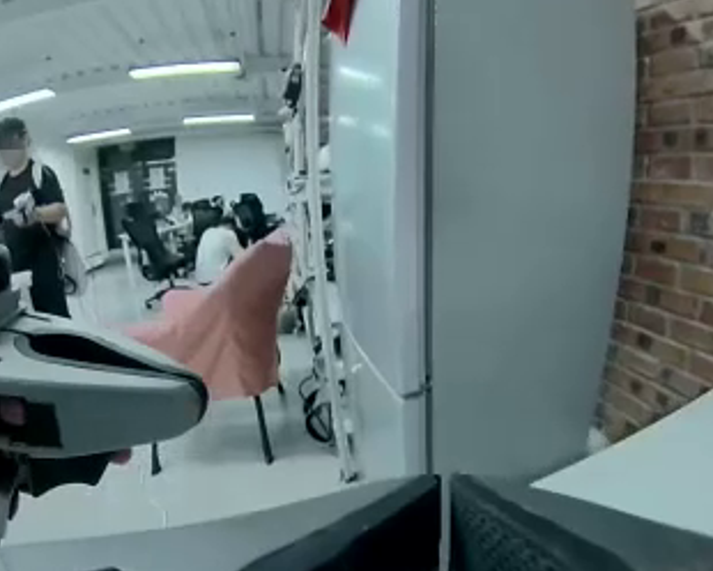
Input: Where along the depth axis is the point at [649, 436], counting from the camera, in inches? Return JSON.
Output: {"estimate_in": 11}
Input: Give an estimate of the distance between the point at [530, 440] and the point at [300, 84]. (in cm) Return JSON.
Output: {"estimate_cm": 129}
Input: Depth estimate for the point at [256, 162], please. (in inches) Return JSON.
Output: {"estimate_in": 227}
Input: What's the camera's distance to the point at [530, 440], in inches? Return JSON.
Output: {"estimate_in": 27}
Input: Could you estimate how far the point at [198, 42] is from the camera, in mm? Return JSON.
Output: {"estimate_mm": 3882}
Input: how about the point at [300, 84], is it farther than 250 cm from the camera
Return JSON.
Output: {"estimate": false}
